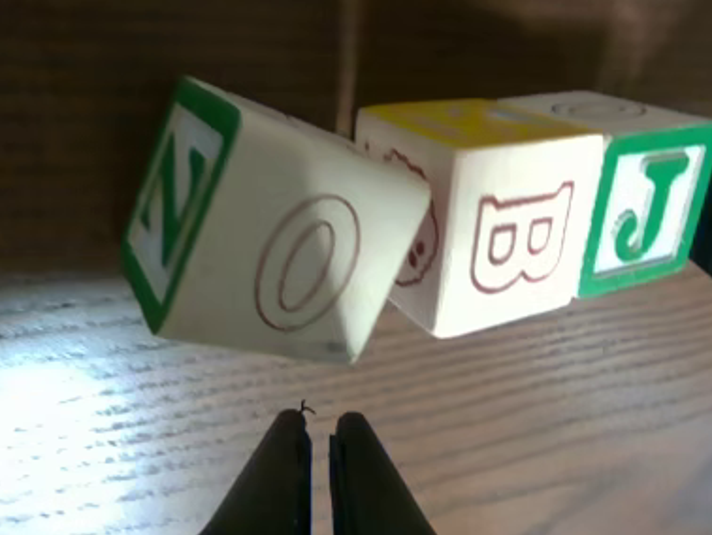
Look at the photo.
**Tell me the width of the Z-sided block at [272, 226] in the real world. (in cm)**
3.9 cm

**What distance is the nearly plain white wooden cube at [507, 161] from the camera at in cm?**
8.7 cm

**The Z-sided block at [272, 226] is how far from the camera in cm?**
7.4 cm

